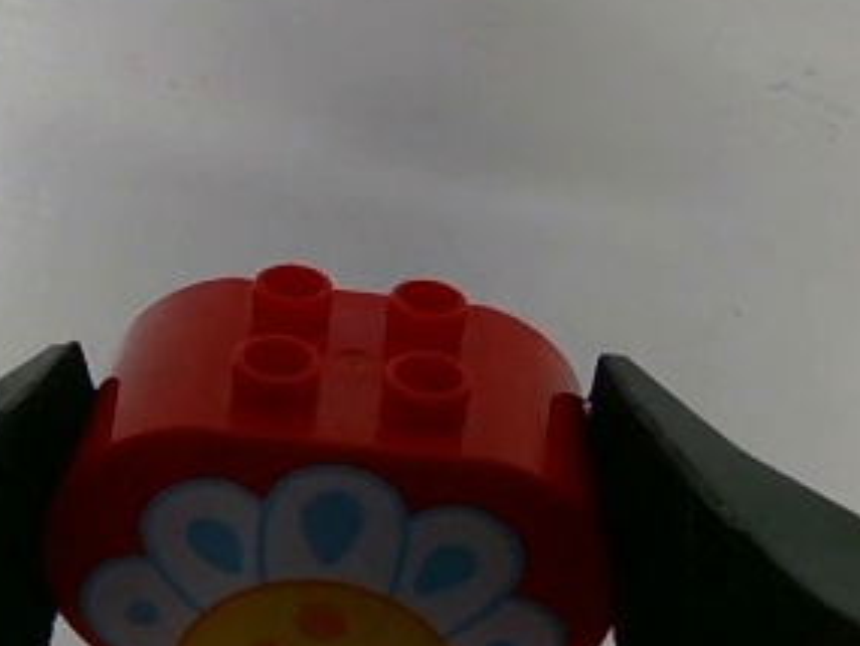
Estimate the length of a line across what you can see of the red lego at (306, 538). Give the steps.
Real size: about 5.7 cm
Opposite edges: (53, 510), (605, 572)
Apparent size = sqrt((605 - 53)^2 + (572 - 510)^2) = 555 px
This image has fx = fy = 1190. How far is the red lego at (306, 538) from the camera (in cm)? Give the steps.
Distance from the camera = focal length * real size / apparent size = 1190 * 5.7 / 555 = 12.2 cm
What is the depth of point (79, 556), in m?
0.123
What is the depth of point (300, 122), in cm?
29.8
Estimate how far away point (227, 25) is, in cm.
28.8
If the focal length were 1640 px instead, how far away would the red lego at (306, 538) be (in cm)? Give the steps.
Distance from the camera = focal length * real size / apparent size = 1640 * 5.7 / 555 = 16.8 cm
